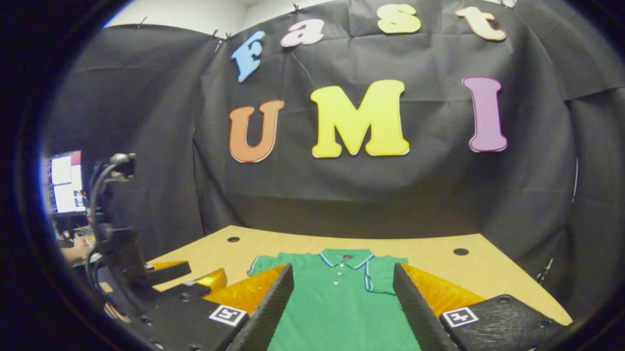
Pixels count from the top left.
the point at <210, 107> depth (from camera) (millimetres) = 967
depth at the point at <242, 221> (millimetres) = 920
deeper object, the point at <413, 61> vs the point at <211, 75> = point at <211, 75>
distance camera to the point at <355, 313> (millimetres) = 336
